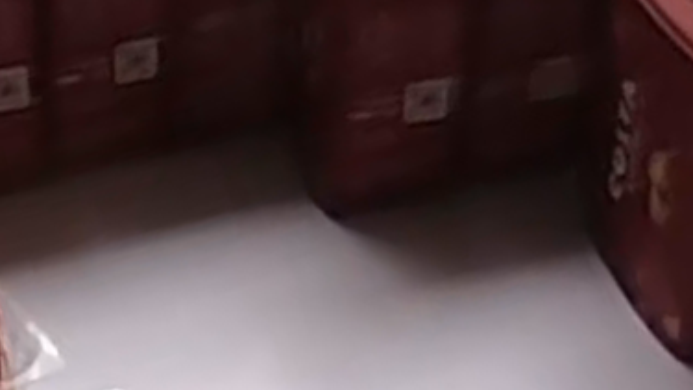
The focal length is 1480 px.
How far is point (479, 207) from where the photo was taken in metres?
0.606

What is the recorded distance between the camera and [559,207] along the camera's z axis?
610 millimetres

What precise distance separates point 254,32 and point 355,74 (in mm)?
62

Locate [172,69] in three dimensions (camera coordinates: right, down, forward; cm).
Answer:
(-7.2, -5.2, 61.2)

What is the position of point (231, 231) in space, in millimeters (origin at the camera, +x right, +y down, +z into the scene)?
(-48, 16, 621)

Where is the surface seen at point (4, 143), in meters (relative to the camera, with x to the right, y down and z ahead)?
(-0.139, -0.021, 0.596)

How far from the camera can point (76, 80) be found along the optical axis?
59.6cm

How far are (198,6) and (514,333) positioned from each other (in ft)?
0.596

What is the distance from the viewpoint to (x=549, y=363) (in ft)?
1.825

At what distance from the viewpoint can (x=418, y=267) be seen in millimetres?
601

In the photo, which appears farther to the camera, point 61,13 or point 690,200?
point 61,13

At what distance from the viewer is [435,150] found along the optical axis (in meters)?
0.596

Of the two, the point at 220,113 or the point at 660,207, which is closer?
the point at 660,207

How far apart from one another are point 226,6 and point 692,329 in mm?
223

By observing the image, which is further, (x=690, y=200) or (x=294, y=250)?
(x=294, y=250)

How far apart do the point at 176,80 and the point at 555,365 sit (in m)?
0.195

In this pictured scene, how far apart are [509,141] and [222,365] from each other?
14.7 cm

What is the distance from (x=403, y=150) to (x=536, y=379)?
107 mm

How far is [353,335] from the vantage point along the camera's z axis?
57.8 cm

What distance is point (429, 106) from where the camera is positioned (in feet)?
1.923

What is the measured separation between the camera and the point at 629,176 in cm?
55.6
